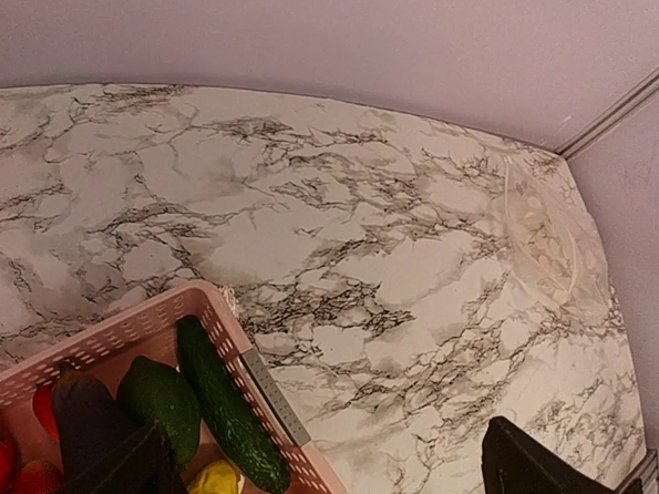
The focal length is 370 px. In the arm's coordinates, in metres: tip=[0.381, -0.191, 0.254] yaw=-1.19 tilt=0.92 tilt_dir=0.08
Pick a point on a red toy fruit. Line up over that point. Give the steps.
Red toy fruit: pixel (42, 401)
Going straight down, the gripper lands at: (234, 422)
Offset right in the image ≈ -0.155 m
Offset up in the image ≈ -0.003 m
Image right, in the arm's axes = (cos(yaw), sin(yaw)) = (cos(-1.19), sin(-1.19)) = (0.372, -0.928)
Image up, in the arm's axes = (-sin(yaw), cos(yaw)) = (0.928, 0.372)
Move = offset right × image right + offset up × image up = -0.155 × (0.372, -0.928) + (-0.003) × (0.928, 0.372) = (-0.060, 0.143) m
New position = tip + move = (0.381, -0.191) + (-0.060, 0.143) = (0.321, -0.048) m
Length of the move = √((-0.060)² + 0.143²) = 0.155 m
Lined up before moving (within 0.02 m)? 0.155 ≥ 0.02, so no
